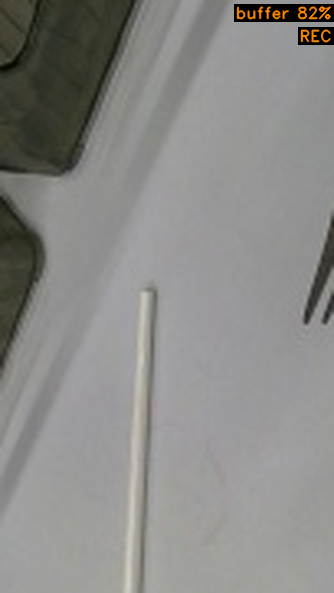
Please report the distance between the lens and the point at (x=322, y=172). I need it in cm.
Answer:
17.5
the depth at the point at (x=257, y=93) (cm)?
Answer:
18.8
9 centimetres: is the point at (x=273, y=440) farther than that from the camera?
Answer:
Yes
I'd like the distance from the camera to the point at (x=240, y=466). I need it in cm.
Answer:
19.8
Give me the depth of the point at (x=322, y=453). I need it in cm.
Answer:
17.8
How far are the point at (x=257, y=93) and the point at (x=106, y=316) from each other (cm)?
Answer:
8.6
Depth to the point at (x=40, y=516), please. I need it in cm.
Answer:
27.1
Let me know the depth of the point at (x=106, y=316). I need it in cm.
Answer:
23.6
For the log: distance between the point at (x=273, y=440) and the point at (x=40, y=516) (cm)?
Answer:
12.3
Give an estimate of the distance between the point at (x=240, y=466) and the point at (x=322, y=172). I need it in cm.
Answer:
8.3
